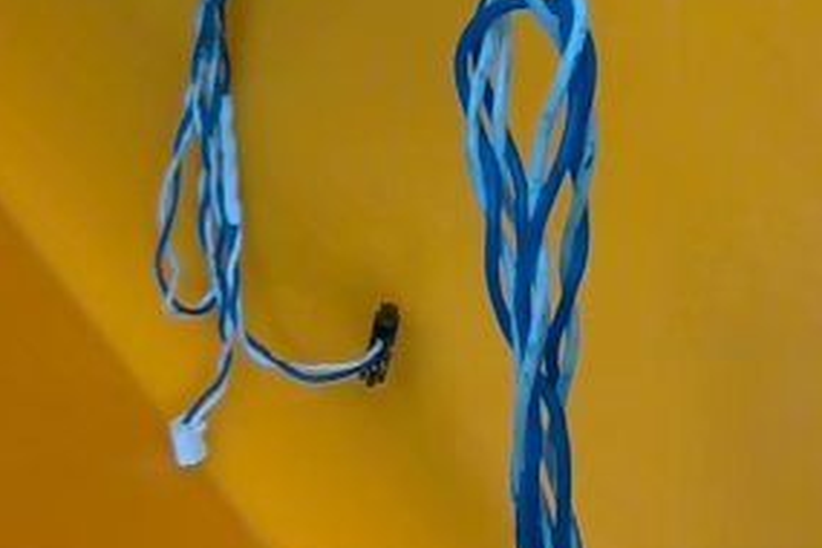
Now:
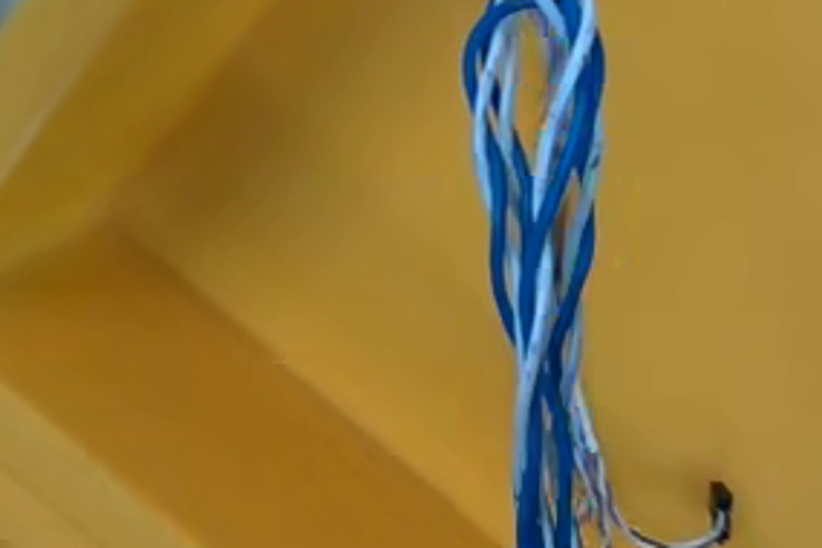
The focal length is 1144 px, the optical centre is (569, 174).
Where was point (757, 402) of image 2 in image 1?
[461, 201]
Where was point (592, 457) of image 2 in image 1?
[225, 223]
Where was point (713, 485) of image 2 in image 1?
[383, 308]
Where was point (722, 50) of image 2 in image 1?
out of view
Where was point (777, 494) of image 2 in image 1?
[462, 336]
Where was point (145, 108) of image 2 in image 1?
out of view
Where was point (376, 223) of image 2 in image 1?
out of view
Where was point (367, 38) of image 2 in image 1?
out of view
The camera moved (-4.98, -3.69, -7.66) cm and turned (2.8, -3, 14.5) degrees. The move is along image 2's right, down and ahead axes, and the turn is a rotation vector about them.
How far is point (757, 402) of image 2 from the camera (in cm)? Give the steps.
In image 1: (461, 201)
Lens distortion: small
Without the rotation = (461, 201) rotated by (-2.8, 3, -14.5) degrees = (538, 275)
Parallax in x = 538 - 757 = -219 px
Pixels from centre = 538 - 569 = -31 px
Depth = (focal length * move right - pixels from centre * move ahead) / parallax = (1144 * (-4.98) - (-31) * (-7.66)) / (-219) = (-5697.12 - 237.46) / (-219) = -5934.58 / (-219) = 27.1 cm
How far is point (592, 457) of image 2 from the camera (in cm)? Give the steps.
In image 1: (225, 223)
Lens distortion: small
Without the rotation = (225, 223) rotated by (-2.8, 3, -14.5) degrees = (317, 354)
Parallax in x = 317 - 592 = -275 px
Pixels from centre = 317 - 569 = -252 px
Depth = (focal length * move right - pixels from centre * move ahead) / parallax = (1144 * (-4.98) - (-252) * (-7.66)) / (-275) = (-5697.12 - 1930.32) / (-275) = -7627.44 / (-275) = 27.7 cm
